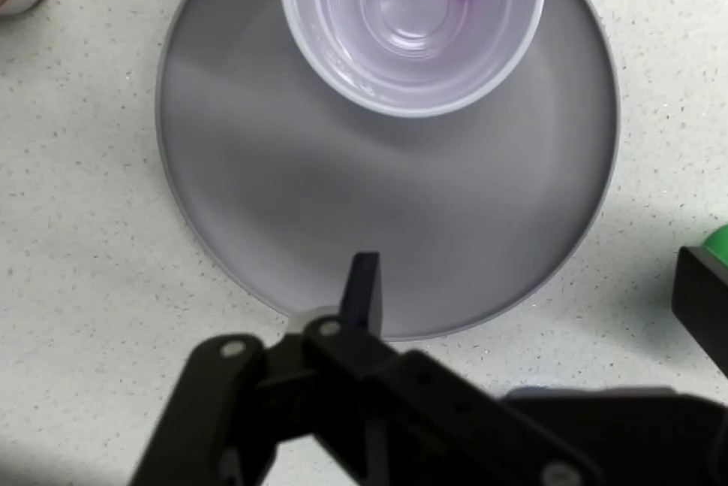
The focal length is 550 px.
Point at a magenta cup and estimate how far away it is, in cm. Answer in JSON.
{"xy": [415, 15], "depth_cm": 30.5}
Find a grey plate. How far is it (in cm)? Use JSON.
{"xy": [315, 180], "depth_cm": 33.8}
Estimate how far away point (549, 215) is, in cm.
34.5
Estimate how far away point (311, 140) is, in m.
0.329
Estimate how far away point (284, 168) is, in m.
0.335
